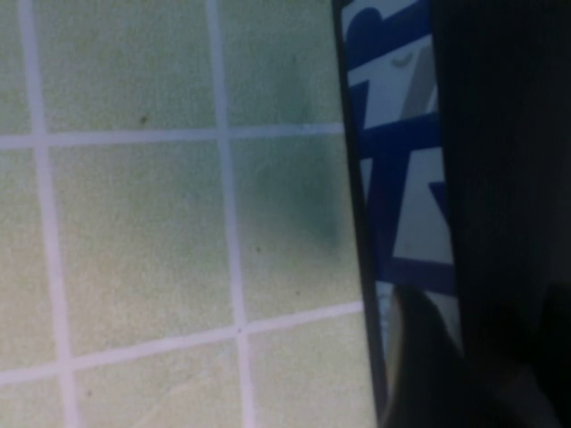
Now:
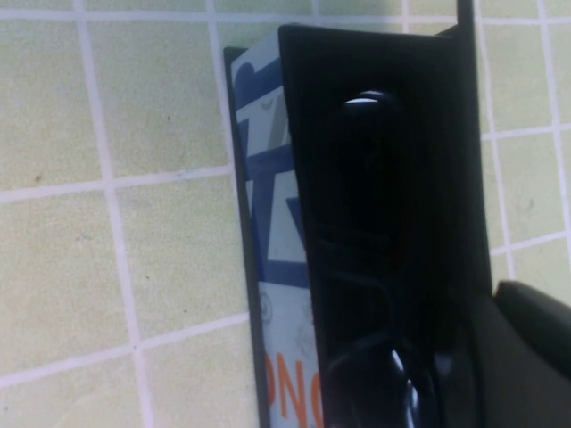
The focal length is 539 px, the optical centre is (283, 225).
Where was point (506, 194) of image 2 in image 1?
out of view
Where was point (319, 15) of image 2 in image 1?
out of view
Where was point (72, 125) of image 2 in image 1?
[186, 57]
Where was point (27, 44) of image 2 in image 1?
out of view
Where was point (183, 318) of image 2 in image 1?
[294, 301]
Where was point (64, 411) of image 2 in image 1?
[156, 401]
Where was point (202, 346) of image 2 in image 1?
[314, 336]
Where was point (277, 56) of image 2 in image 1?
out of view
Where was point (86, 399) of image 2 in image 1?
[181, 389]
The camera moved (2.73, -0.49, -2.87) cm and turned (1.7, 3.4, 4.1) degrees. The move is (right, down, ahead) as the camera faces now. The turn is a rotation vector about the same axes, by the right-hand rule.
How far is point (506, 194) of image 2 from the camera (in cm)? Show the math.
In image 1: out of view, so can't triangulate
Estimated depth ≈ 23.3 cm
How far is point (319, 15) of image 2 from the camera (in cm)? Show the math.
In image 1: out of view, so can't triangulate
Estimated depth ≈ 19.4 cm
